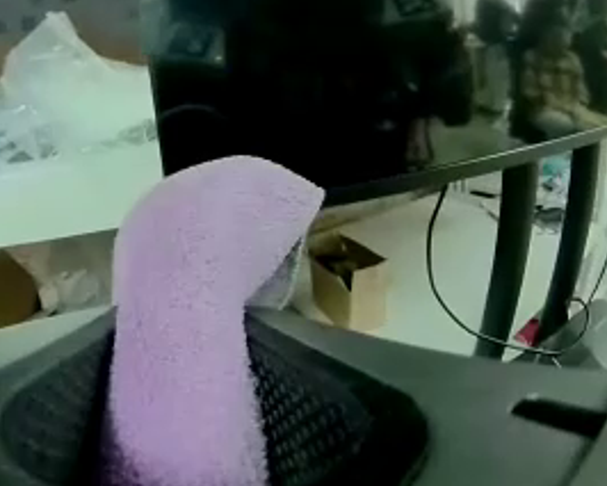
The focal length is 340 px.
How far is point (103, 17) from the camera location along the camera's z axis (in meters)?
0.564

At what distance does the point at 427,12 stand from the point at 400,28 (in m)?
0.025

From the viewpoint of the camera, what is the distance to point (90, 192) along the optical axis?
0.200 m

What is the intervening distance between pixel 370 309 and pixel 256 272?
595mm

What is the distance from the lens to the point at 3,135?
0.588 feet

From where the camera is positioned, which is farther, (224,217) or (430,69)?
(430,69)

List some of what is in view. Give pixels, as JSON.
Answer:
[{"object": "cloth", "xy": [201, 350]}]

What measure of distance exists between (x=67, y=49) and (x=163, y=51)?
21.0cm

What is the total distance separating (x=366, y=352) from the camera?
8.8 cm

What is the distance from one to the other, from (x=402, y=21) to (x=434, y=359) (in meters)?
0.192

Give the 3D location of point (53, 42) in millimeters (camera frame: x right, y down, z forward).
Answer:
(-240, -194, 239)

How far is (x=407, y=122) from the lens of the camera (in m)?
0.224

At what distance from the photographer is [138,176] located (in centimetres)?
21.4

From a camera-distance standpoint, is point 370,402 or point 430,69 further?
point 430,69

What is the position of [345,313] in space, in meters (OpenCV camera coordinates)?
(0.077, 0.127, 0.669)

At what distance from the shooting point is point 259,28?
0.517ft

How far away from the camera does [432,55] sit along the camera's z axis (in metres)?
0.210
